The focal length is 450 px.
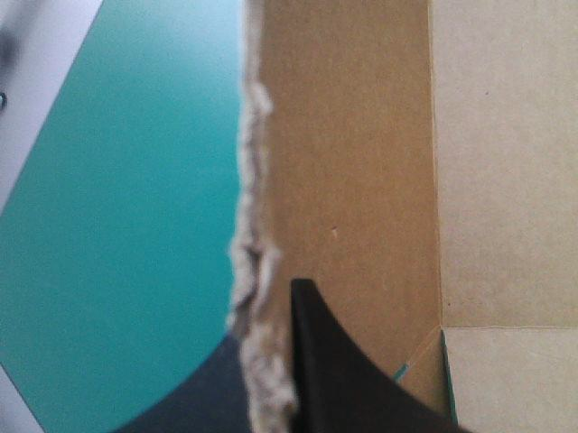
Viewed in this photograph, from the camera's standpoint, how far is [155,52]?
0.475m

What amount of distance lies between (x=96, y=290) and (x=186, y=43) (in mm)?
290

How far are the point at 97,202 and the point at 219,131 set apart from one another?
0.181 meters

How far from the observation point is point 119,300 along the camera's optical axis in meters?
0.491

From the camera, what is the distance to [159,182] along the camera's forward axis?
47.0 centimetres

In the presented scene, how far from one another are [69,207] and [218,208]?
21.3cm

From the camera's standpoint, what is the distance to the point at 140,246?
47.8cm

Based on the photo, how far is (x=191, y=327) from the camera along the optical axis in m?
0.445

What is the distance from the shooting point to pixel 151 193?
47.5cm

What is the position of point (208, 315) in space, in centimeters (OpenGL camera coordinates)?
(-7.5, -11.8, -43.6)

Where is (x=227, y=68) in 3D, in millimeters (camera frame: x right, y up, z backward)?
(-56, 122, -431)

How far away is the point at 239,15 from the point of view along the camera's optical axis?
430mm

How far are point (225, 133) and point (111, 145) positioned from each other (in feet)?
0.511

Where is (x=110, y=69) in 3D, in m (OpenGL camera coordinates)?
(-0.198, 0.142, -0.510)

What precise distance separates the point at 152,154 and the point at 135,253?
0.108 meters

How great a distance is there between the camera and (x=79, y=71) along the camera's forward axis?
53.5 centimetres

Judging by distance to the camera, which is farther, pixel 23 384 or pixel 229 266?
pixel 23 384

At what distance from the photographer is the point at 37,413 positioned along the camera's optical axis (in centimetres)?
55.1
